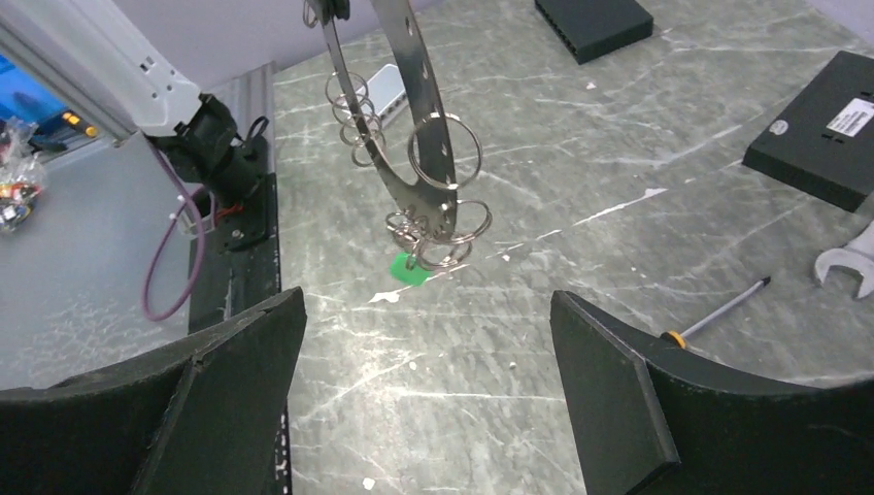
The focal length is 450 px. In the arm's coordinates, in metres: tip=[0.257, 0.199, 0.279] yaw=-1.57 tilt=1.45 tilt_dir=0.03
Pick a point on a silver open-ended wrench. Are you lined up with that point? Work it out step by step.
Silver open-ended wrench: pixel (850, 257)
Going straight down, the gripper lands at: (522, 441)
Offset right in the picture: about 0.284 m
Offset up in the picture: about 0.126 m
Picture right, in the arm's axes = (cos(yaw), sin(yaw)) = (cos(-1.57), sin(-1.57)) = (0.001, -1.000)
Picture up, in the arm's axes = (-sin(yaw), cos(yaw)) = (1.000, 0.001)
Move = offset right * picture right + offset up * picture up = 0.284 * (0.001, -1.000) + 0.126 * (1.000, 0.001) = (0.126, -0.284) m
Target = tip + move = (0.257, 0.199) + (0.126, -0.284) = (0.383, -0.085) m
Length of the move = sqrt(0.126^2 + (-0.284)^2) = 0.311 m
Lined up (within 0.02 m)? 0.311 >= 0.02, so no
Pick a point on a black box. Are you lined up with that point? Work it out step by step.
Black box: pixel (811, 152)
Going straight down, the gripper lands at: (522, 441)
Offset right in the picture: about 0.289 m
Offset up in the picture: about 0.227 m
Picture right, in the arm's axes = (cos(yaw), sin(yaw)) = (cos(-1.57), sin(-1.57)) = (0.001, -1.000)
Picture up, in the arm's axes = (-sin(yaw), cos(yaw)) = (1.000, 0.001)
Move = offset right * picture right + offset up * picture up = 0.289 * (0.001, -1.000) + 0.227 * (1.000, 0.001) = (0.227, -0.289) m
Target = tip + move = (0.257, 0.199) + (0.227, -0.289) = (0.484, -0.090) m
Length of the move = sqrt(0.227^2 + (-0.289)^2) = 0.367 m
Lined up (within 0.02 m)? 0.367 >= 0.02, so no
